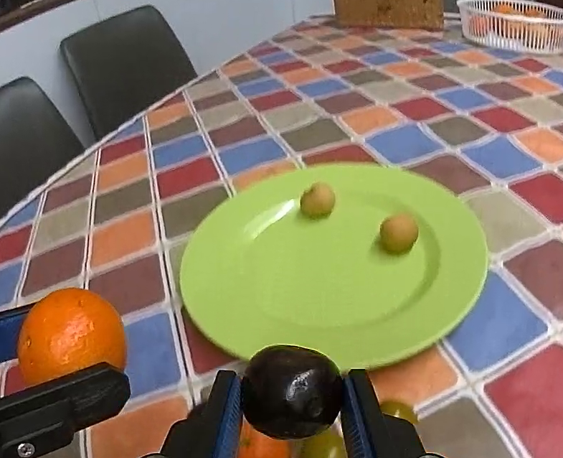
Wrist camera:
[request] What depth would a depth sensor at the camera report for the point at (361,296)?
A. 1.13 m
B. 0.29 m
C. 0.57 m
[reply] B
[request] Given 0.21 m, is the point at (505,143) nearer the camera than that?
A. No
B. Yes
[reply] A
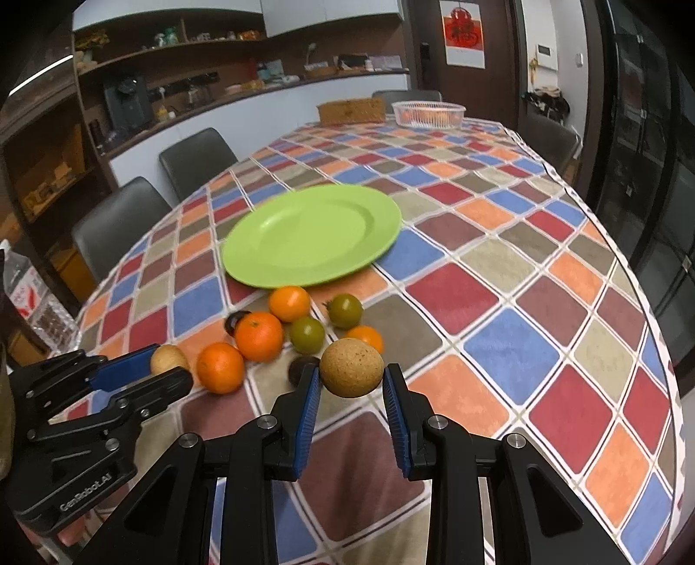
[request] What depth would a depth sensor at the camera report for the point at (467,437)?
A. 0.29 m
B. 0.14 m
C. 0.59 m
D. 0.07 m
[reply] D
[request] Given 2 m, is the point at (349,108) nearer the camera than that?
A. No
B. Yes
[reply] B
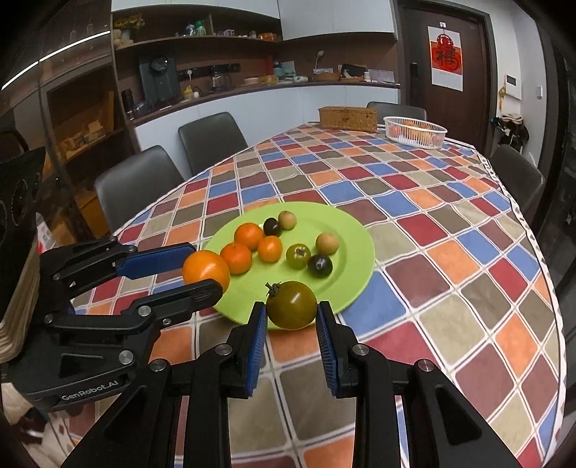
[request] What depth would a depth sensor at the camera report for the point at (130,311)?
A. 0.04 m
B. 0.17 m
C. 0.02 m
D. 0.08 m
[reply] D
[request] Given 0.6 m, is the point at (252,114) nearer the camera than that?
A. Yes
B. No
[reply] B
